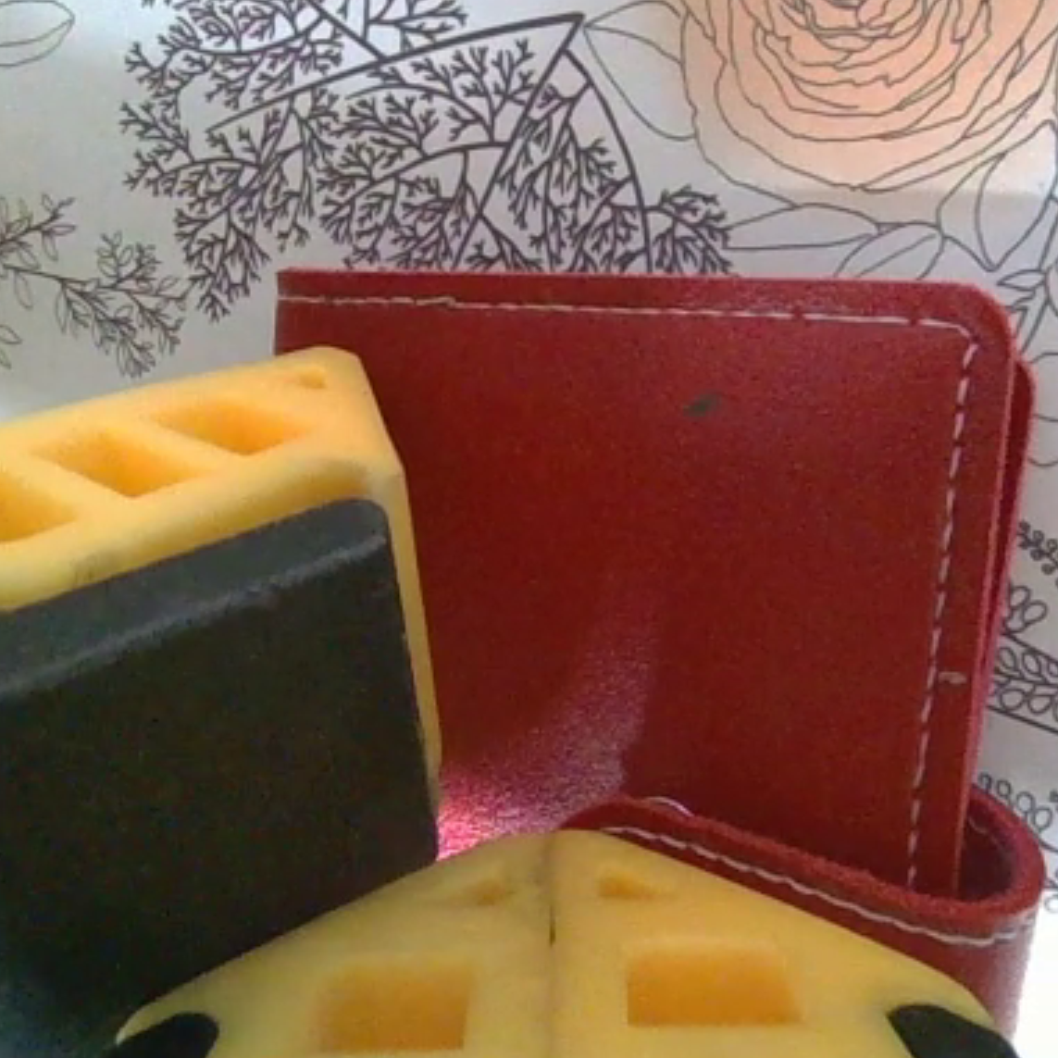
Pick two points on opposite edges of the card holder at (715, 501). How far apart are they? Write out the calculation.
Actual span: about 4.7 cm
Edge pixels: (653, 832), (664, 279)
Span in the image = sqrt((664 - 653)^2 + (832 - 279)^2) = 553 px
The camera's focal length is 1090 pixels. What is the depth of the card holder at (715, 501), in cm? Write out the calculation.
Depth = focal length * actual span / span in the image = 1090 * 4.7 / 553 = 9.3 cm
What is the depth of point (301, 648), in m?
0.07
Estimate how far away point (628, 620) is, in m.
0.09
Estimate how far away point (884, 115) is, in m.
0.10
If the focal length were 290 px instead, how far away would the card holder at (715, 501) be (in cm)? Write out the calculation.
Depth = focal length * actual span / span in the image = 290 * 4.7 / 553 = 2.5 cm
